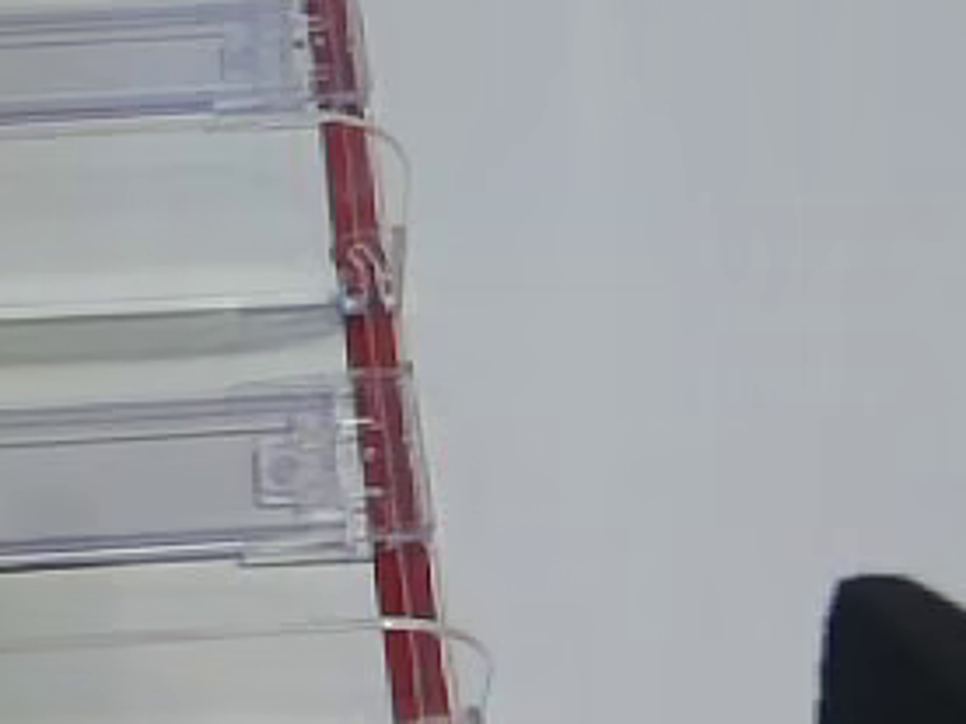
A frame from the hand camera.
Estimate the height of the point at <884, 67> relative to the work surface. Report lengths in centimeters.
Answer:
~0.0 centimeters
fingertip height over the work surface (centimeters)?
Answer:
~17.1 centimeters
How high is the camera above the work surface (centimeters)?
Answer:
~28.4 centimeters
